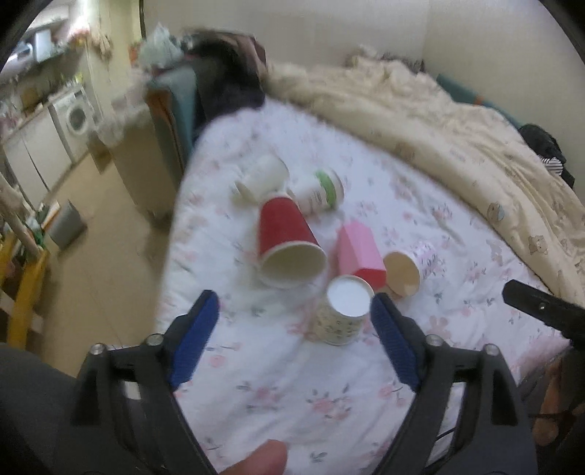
Question: Find the distance between the pink cup at 360,252 and the camera. A rough figure will do.
Answer: From the lens, the pink cup at 360,252 is about 0.28 metres away.

Question: Find the distance between the floral white cup at 413,267 and the camera. A rough figure will do.
Answer: From the lens, the floral white cup at 413,267 is about 0.26 metres away.

Question: Find the distance between the cream fluffy blanket at 457,121 and the camera. A rough figure will do.
Answer: From the lens, the cream fluffy blanket at 457,121 is about 0.66 metres away.

Question: Find the distance between the floral bedsheet at 293,384 and the camera. A rough figure will do.
Answer: From the lens, the floral bedsheet at 293,384 is about 0.22 metres away.

Question: Find the distance between the plain white cup at 261,177 and the camera. A rough figure will do.
Answer: From the lens, the plain white cup at 261,177 is about 0.38 metres away.

Question: Find the distance between the green-banded cup at 320,190 and the camera. A rough figure will do.
Answer: From the lens, the green-banded cup at 320,190 is about 0.37 metres away.

Question: Depth check: is the cream patterned cup at 342,311 in front of the red cup at 287,238 from the camera's point of view?
Answer: Yes

